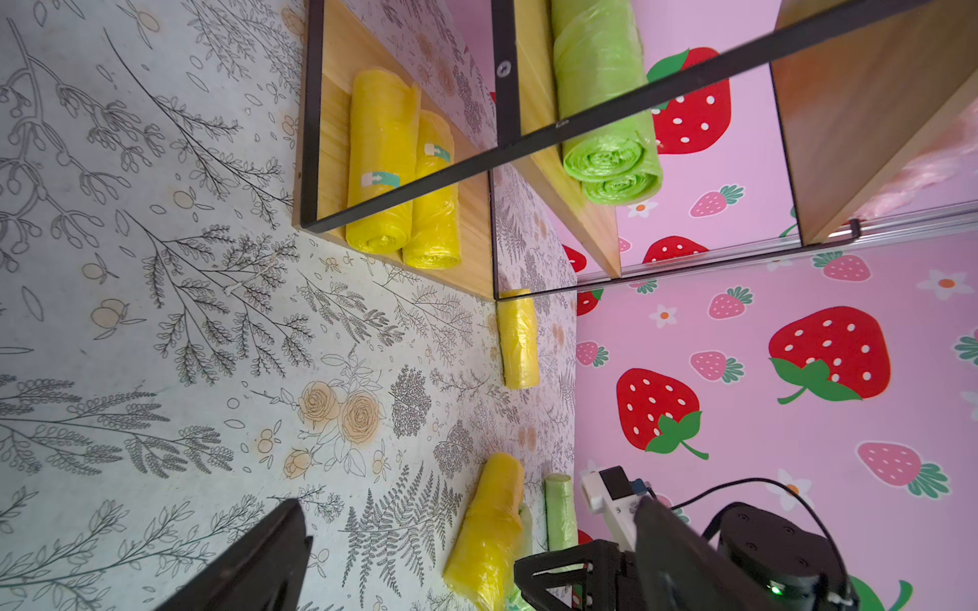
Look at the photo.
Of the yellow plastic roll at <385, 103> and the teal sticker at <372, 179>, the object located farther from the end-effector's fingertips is the yellow plastic roll.
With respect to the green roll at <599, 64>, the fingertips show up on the left side of the frame.
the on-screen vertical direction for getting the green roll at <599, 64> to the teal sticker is down
